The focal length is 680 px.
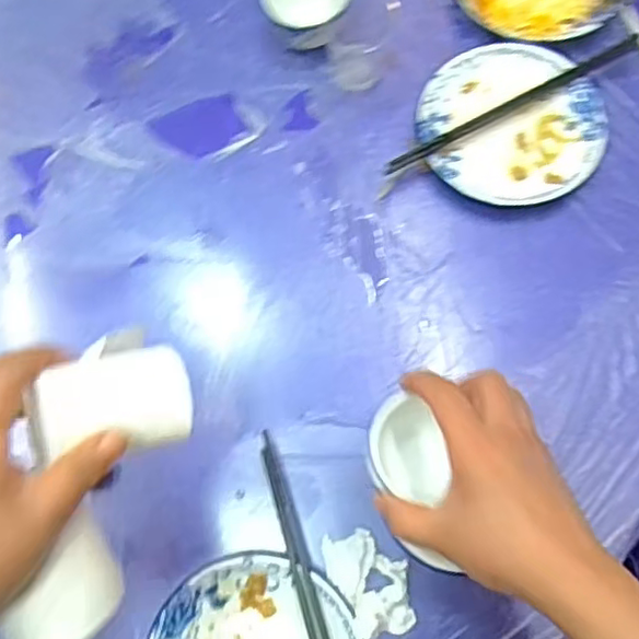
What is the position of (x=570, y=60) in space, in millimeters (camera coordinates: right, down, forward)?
(220, -227, 595)

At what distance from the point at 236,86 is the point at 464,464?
41.1cm

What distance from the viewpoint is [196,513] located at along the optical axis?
1.764 ft

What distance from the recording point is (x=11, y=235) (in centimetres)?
59.0

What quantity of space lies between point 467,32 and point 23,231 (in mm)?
439

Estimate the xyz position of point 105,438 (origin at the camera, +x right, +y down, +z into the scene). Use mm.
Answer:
(-103, 57, 327)

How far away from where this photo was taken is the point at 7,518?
289 mm

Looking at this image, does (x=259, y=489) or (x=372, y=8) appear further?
(x=372, y=8)

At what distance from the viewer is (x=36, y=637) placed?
0.317 meters

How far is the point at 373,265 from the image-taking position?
0.585 metres

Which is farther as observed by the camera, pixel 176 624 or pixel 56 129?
pixel 56 129

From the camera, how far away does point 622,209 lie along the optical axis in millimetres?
594

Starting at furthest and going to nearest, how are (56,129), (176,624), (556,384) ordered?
(56,129) > (556,384) > (176,624)

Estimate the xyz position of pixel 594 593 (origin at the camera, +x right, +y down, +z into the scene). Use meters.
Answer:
(0.137, 0.137, 0.348)

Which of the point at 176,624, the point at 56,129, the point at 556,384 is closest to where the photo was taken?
the point at 176,624

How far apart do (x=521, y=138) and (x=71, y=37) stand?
0.430 metres

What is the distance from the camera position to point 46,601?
0.318m

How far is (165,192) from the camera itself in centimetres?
59.8

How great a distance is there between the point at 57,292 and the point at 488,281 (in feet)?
1.195

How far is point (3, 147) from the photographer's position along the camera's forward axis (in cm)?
61.1

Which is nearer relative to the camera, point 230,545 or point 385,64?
point 230,545

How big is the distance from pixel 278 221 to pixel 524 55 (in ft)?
0.864

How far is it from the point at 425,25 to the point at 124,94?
0.941ft
